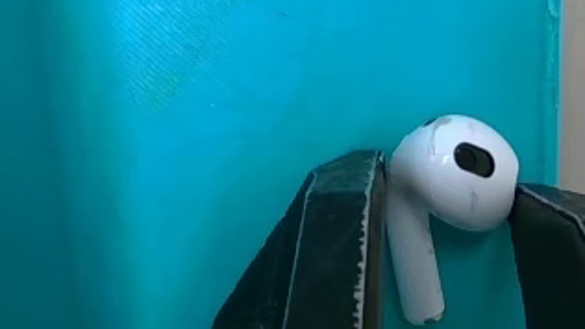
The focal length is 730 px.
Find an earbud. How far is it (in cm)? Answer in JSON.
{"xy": [448, 185], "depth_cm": 9.1}
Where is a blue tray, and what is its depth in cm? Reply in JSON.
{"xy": [149, 84], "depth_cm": 10.0}
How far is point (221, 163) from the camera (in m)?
0.10
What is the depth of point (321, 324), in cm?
6.3
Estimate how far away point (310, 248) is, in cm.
7.0
